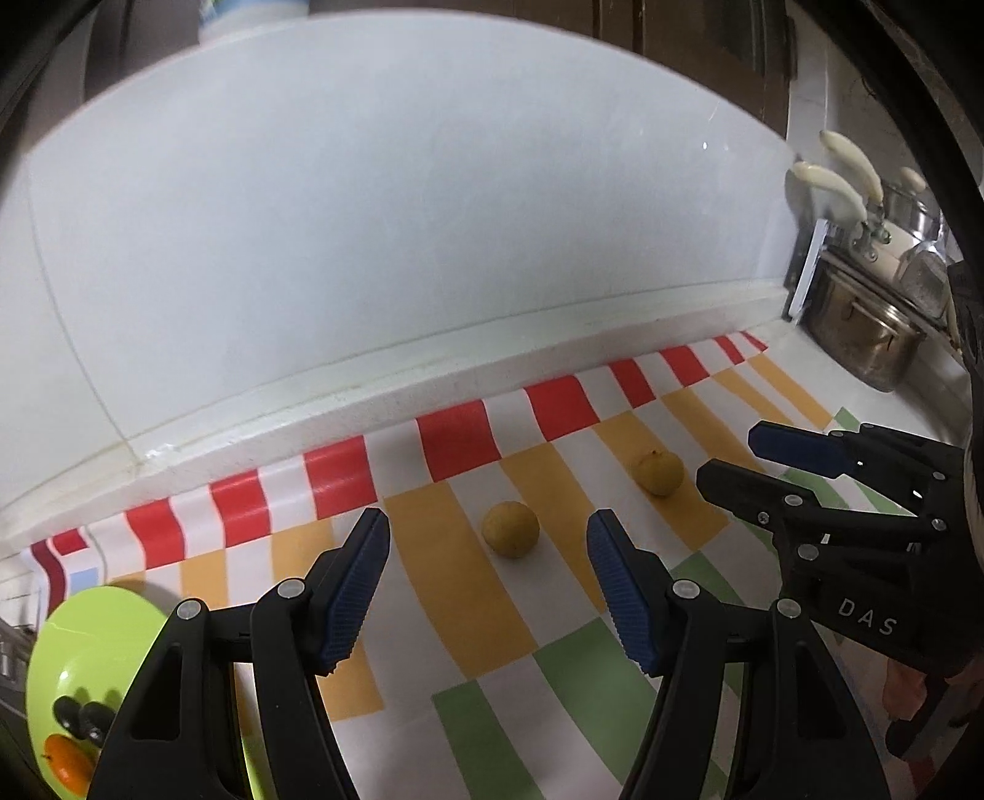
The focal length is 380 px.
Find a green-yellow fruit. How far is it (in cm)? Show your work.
Location: (510, 528)
Edge pixels: (493, 551), (527, 508)
Span in pixels = sqrt((527 - 493)^2 + (551 - 508)^2) = 55 px
Actual span: about 2.6 cm
Distance = focal length * actual span / span in pixels = 380 * 2.6 / 55 = 18.0 cm
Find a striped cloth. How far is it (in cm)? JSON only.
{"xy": [486, 679], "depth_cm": 13.2}
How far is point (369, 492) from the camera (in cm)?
20.4
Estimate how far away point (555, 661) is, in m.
0.138
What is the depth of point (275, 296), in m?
0.157
